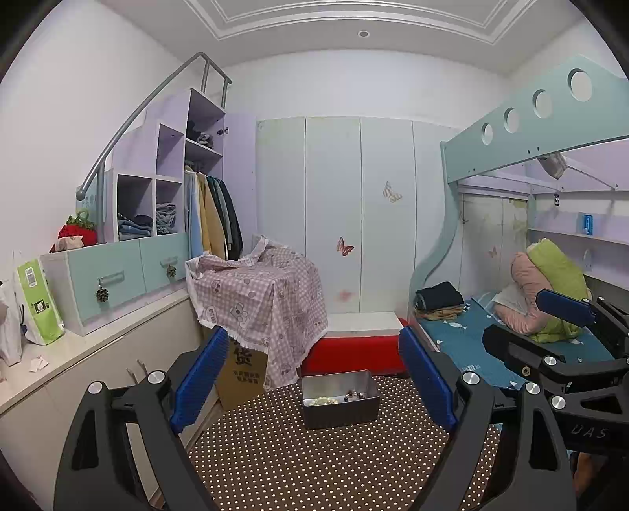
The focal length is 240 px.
Camera-to-red box located at 354,350 range? Answer in a sentence.
Answer:
By my estimate, the red box located at 354,350 is 146.9cm from the camera.
Camera-to-metal tin located at 340,408 range? Answer in a sentence.
Answer:
By my estimate, the metal tin located at 340,408 is 37.9cm from the camera.
Camera-to-spot at 394,342 range? Answer in a sentence.
Answer:
By my estimate, the spot at 394,342 is 144.0cm from the camera.
Camera-to-spot at 318,436 range? Answer in a sentence.
Answer:
By my estimate, the spot at 318,436 is 36.6cm from the camera.
Camera-to-polka-dot bench located at 314,464 range? Answer in a sentence.
Answer:
By my estimate, the polka-dot bench located at 314,464 is 30.0cm from the camera.
Camera-to-spot at 518,215 range? Answer in a sentence.
Answer:
By my estimate, the spot at 518,215 is 151.6cm from the camera.
